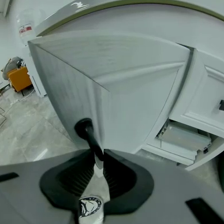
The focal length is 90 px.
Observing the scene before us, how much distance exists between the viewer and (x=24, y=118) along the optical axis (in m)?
0.831

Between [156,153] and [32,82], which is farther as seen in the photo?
[32,82]

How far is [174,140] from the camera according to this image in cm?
36.7

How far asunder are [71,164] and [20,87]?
217.4 centimetres

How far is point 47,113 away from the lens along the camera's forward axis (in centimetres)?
91.5

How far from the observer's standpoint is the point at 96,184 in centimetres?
45.1

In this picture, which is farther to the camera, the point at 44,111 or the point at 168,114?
the point at 44,111

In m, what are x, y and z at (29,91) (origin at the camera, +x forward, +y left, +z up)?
(1.368, 1.761, 0.436)

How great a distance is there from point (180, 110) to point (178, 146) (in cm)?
28.2

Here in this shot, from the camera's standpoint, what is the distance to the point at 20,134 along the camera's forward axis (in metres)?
0.650

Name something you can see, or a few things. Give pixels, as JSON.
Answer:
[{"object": "door panel", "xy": [112, 96]}]

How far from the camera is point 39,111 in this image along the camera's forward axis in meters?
0.942

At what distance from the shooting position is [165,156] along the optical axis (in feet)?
1.403

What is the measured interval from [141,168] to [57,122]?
3.184 ft

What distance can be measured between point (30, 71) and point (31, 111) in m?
0.617

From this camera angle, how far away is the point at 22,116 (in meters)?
0.857

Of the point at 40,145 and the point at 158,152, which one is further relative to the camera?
the point at 40,145

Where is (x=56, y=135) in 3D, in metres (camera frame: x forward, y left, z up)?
(0.703, 0.514, -0.225)
